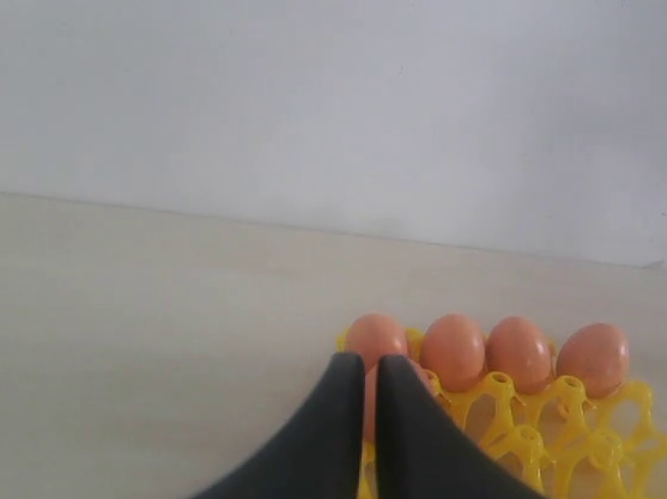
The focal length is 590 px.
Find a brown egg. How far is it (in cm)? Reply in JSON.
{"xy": [593, 356], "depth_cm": 39.8}
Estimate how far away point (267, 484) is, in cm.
6.8
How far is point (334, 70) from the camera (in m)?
0.549
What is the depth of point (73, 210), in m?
0.597
